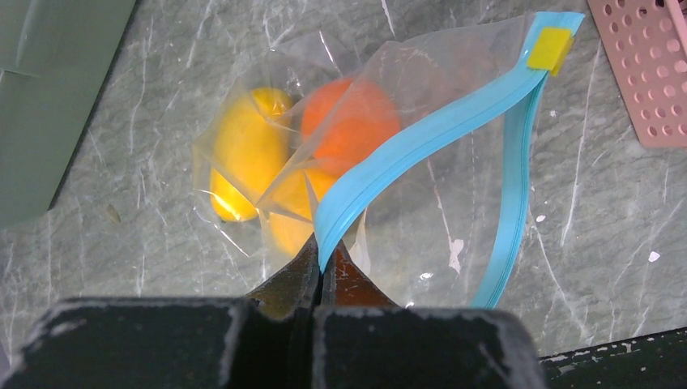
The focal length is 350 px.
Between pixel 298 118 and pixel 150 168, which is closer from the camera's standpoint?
pixel 298 118

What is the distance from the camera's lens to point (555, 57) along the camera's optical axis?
0.393 feet

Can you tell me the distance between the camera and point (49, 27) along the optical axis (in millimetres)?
243

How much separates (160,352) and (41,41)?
1.026ft

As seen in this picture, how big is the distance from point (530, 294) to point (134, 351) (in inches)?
14.39

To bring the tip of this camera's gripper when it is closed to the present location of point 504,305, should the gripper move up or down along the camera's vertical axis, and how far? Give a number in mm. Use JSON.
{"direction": "down", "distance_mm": 87}

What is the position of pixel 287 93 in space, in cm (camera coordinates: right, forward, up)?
(-5.2, 32.6, 9.6)

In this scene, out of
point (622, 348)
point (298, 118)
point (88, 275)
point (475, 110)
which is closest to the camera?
point (475, 110)

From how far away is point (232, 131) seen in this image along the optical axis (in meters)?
0.305

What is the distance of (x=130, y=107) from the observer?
13.45 inches

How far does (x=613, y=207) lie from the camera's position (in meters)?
0.313

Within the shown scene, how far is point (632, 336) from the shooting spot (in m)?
0.325

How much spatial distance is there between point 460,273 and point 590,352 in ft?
0.476

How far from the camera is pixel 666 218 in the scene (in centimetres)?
31.0

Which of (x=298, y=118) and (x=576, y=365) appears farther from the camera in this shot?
(x=576, y=365)

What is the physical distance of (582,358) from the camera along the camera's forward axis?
0.331 meters

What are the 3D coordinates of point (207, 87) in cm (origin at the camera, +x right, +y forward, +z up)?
(-12.9, 33.3, 10.5)

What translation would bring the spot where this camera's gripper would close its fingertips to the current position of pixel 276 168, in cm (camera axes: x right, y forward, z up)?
(-4.9, 14.2, 4.1)

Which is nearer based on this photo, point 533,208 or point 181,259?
point 533,208

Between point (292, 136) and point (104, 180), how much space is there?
0.211 m

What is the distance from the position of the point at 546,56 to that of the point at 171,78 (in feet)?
1.067

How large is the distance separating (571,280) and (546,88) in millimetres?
178

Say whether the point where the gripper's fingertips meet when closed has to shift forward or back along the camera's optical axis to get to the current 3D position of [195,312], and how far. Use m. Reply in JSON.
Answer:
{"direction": "back", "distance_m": 0.116}

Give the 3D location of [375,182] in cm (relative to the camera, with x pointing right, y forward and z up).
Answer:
(1.0, 11.0, 0.4)

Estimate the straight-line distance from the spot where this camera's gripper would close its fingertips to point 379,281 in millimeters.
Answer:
206

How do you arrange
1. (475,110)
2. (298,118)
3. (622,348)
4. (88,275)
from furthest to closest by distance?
(88,275) → (622,348) → (298,118) → (475,110)

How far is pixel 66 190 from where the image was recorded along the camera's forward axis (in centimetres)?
35.9
